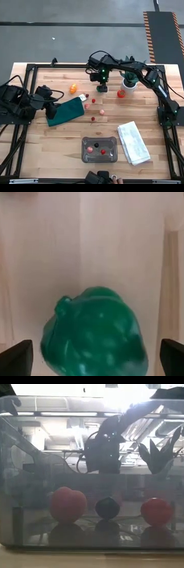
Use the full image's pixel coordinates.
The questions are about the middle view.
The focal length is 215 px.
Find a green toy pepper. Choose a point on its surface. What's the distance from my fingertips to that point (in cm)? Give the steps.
Where the fingertips would meet: at (99, 348), depth ≈ 10.9 cm
Green toy pepper: at (95, 347), depth ≈ 8.7 cm
Ahead = object depth − fingertip depth = 8.7 − 10.9 = -2.2 cm
Right of the fingertips ≈ -0.4 cm
Down from the fingertips ≈ -0.4 cm
Total distance = √(ahead² + right² + down²) = √((-2.2)² + (-0.4)² + (-0.4)²) = 2.3 cm
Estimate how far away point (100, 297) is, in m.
0.096
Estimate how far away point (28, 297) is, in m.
0.135
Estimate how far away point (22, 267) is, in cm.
13.1
